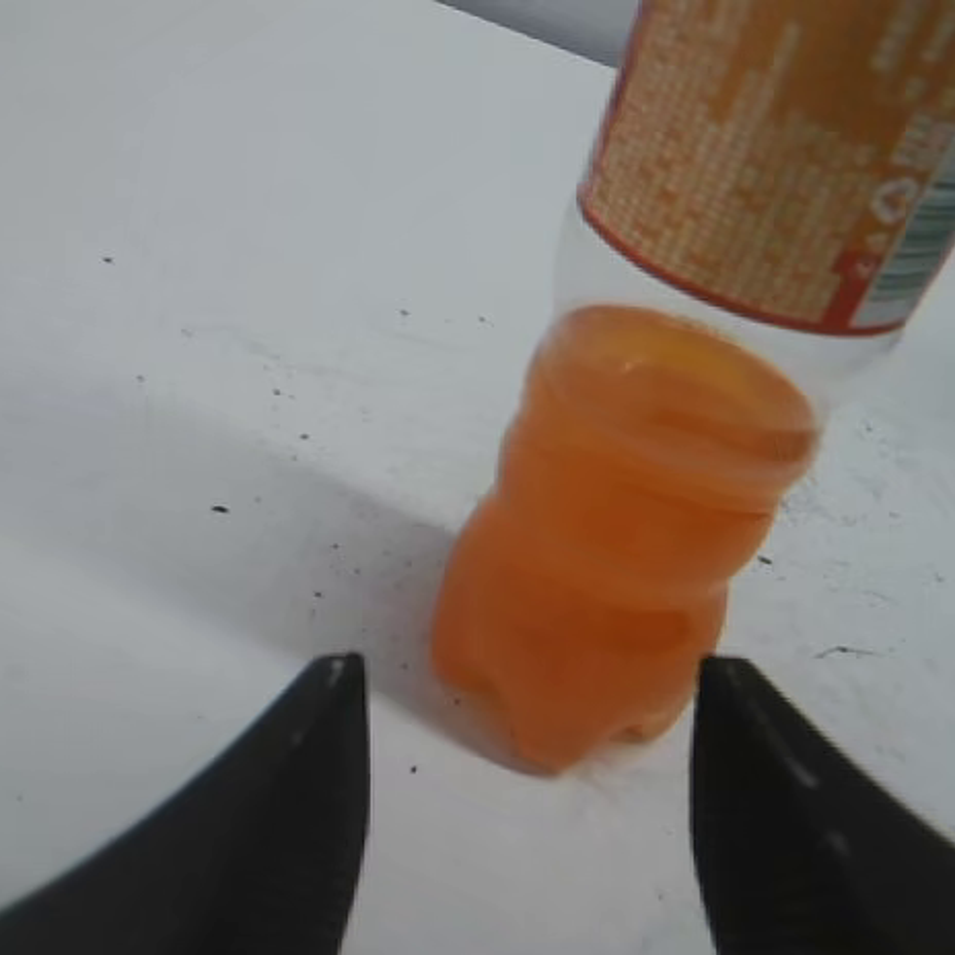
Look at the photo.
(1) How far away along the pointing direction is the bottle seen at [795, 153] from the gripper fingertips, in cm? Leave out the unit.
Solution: 4
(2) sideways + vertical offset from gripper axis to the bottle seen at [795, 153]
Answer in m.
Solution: right by 0.04, up by 0.06
